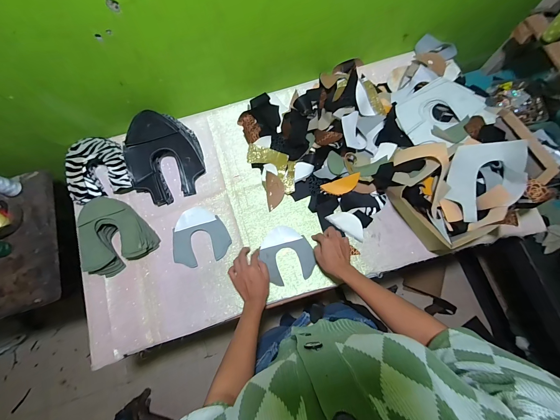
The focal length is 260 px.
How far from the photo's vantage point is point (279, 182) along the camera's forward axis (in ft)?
2.304

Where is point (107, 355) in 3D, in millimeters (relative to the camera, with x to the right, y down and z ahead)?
(-430, 360, 646)

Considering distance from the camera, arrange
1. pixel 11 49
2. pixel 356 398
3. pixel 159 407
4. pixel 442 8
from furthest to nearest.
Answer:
pixel 159 407 → pixel 442 8 → pixel 11 49 → pixel 356 398

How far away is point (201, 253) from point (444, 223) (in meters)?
0.633

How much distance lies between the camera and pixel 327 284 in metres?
0.664

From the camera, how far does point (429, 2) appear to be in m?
0.677

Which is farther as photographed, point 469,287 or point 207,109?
point 469,287

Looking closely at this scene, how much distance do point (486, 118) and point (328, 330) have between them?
632mm

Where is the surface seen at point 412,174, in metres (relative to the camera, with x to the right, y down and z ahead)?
(0.326, -0.087, 0.636)

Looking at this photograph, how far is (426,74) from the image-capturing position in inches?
29.04

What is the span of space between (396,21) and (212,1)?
49.6 cm

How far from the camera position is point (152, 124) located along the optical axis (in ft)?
2.277

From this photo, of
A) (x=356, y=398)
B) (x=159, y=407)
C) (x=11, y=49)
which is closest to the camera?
(x=356, y=398)

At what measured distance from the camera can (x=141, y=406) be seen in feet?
3.917

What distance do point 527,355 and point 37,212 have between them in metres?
1.868

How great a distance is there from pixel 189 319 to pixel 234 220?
0.276 m

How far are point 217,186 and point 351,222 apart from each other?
0.386 metres

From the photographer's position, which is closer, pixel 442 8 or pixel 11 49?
pixel 11 49

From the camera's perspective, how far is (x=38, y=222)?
764mm

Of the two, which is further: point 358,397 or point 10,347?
point 10,347

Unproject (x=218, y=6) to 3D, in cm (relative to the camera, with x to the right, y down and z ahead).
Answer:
(-12.9, -42.8, 54.8)

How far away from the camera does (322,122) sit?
76.9cm

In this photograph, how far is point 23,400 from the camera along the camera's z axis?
1.387m
